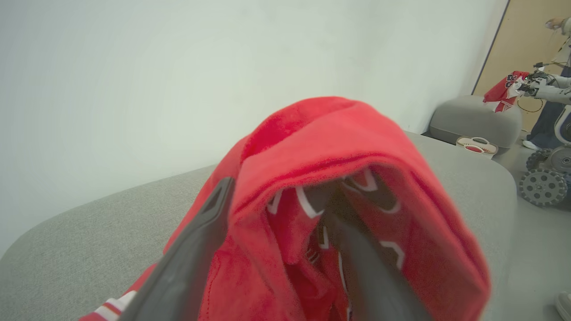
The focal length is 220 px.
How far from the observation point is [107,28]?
0.29 metres

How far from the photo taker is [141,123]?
1.253 ft

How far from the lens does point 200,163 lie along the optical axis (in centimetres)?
47.9

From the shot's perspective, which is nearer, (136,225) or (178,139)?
(136,225)

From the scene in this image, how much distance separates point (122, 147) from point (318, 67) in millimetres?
456

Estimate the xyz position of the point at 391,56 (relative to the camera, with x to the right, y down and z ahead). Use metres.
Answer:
(0.338, -0.392, 0.696)

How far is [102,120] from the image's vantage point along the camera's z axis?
13.60 inches

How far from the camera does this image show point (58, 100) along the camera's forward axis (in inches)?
11.81

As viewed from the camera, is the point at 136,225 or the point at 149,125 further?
the point at 149,125

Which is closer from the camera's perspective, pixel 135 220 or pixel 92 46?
pixel 135 220

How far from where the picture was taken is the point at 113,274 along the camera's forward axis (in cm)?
20.0

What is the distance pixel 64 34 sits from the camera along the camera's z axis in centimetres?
27.1

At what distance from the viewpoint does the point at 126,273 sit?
20.1 centimetres

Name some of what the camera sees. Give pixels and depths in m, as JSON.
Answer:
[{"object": "seat", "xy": [89, 249], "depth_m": 0.222}]

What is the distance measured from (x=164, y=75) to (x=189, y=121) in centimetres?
9.1

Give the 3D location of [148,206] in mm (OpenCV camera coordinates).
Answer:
(-182, 38, 282)

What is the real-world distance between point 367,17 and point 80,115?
2.163ft
